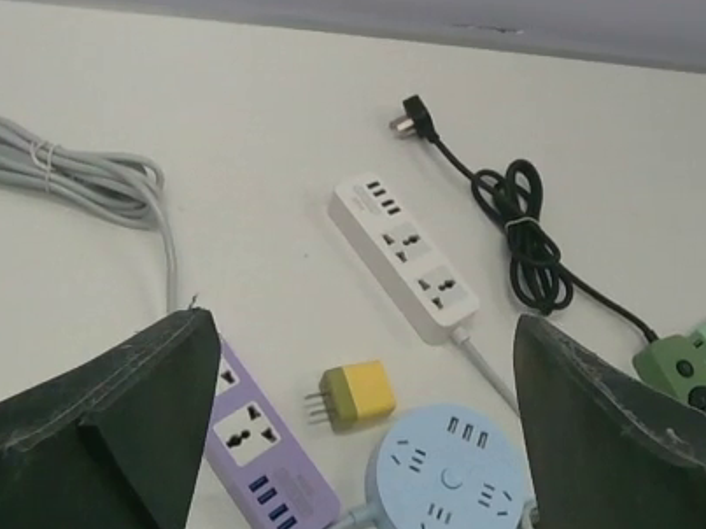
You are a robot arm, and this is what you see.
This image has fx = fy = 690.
> Is the gripper located left or right of the yellow plug in the camera view?
right
> Is the round blue socket hub farther from the gripper's fingertips than 18 cm, taking the shortest straight path? Answer yes or no.
yes
> If the yellow plug were slid to the round blue socket hub, which way would it move in the image, down or up?
down
